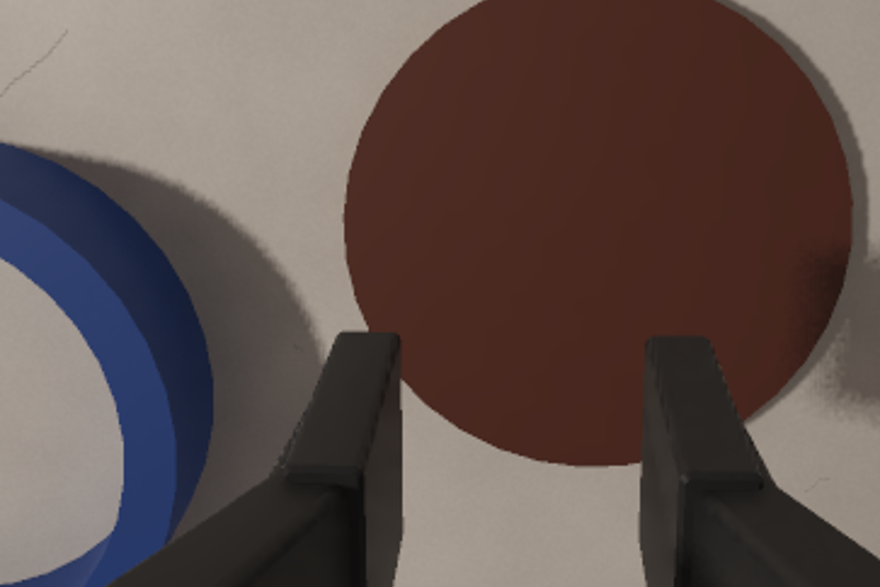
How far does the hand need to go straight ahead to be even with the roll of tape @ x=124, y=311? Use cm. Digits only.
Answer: 4.9
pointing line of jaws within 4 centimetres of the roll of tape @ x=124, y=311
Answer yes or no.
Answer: No.
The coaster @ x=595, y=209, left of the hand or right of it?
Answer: right
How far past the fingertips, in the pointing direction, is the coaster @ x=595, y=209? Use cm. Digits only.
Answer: 7.0
